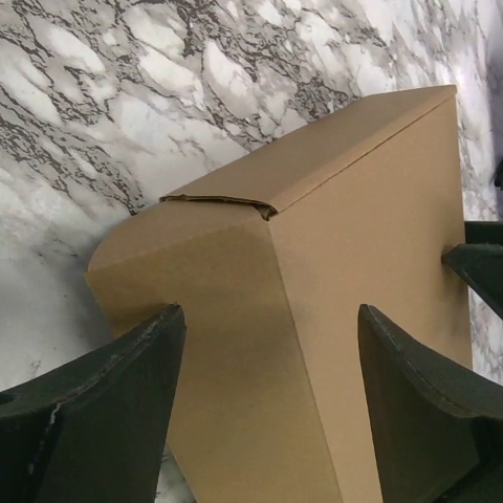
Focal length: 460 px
Along the gripper's pointing direction, would the box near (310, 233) lie beyond a 0.05 m advance? (Y/N) Answer: N
Work out how far left or right the box is from the claw. (Unit: meters) Answer: right: 0.014 m
